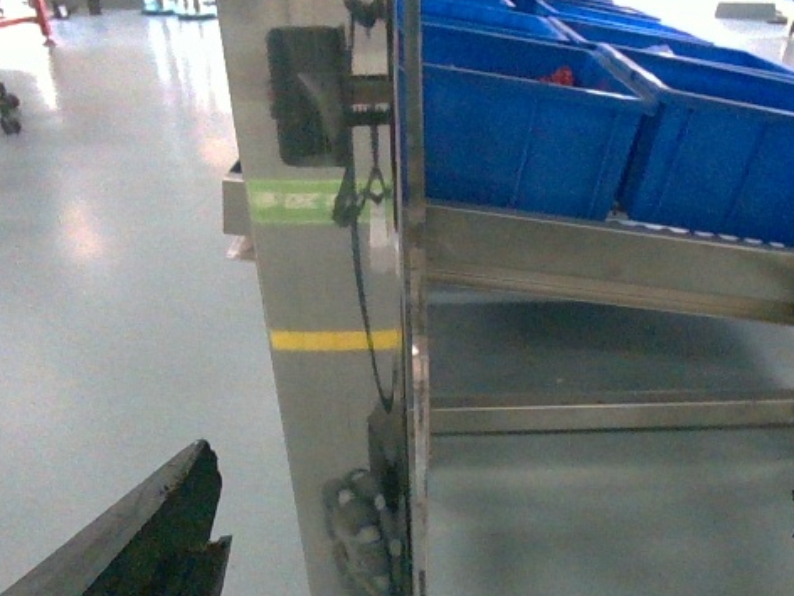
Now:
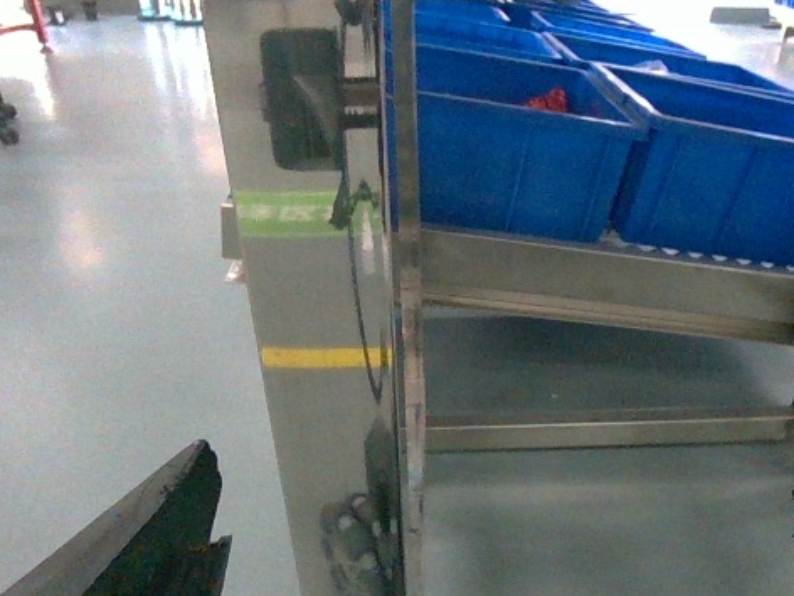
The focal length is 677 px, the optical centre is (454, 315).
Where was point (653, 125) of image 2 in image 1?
[662, 99]
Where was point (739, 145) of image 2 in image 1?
[749, 121]
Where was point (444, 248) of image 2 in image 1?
[449, 226]
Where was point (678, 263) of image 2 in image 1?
[688, 241]
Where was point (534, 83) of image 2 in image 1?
[540, 62]
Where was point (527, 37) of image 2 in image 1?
[533, 22]
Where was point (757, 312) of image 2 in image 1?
[767, 292]
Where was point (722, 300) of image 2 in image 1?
[731, 280]
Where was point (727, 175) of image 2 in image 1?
[737, 153]
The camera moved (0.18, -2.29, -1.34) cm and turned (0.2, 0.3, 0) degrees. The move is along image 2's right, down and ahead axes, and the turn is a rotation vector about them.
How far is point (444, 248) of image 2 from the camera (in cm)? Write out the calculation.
In image 1: (449, 226)
Lens distortion: small
Corrected for the turn = (449, 226) rotated by (-0.2, -0.3, 0) degrees = (445, 228)
Parallax in y = 228 − 248 = -20 px
Pixels from centre = 228 − 315 = -87 px
Depth = (focal length × move down − pixels from centre × move ahead) ÷ parallax = (677 × (-2.29) − (-87) × (-1.34)) ÷ (-20) = (-1550.33 − 116.58) ÷ (-20) = -1666.91 ÷ (-20) = 83.3 cm
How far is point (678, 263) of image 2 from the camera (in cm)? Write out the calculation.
In image 1: (688, 241)
Lens distortion: small
Corrected for the turn = (688, 241) rotated by (-0.2, -0.3, 0) degrees = (684, 244)
Parallax in y = 244 − 263 = -19 px
Pixels from centre = 244 − 315 = -71 px
Depth = (focal length × move down − pixels from centre × move ahead) ÷ parallax = (677 × (-2.29) − (-71) × (-1.34)) ÷ (-19) = (-1550.33 − 95.14) ÷ (-19) = -1645.47 ÷ (-19) = 86.6 cm
